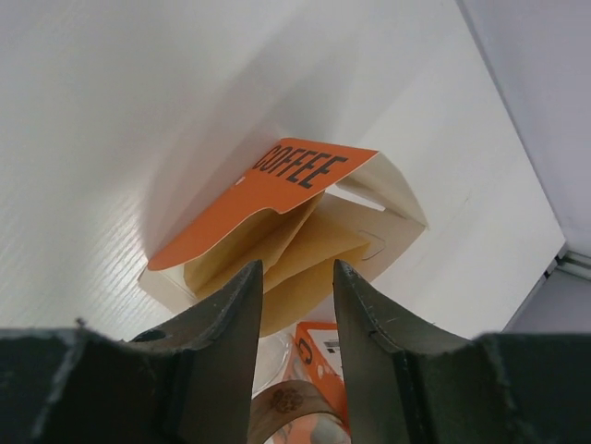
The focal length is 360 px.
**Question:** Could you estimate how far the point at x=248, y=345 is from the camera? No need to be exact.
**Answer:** Approximately 10 cm.

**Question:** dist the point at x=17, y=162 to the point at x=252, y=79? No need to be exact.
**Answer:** Approximately 15 cm.

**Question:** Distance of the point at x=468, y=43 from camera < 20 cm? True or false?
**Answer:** False.

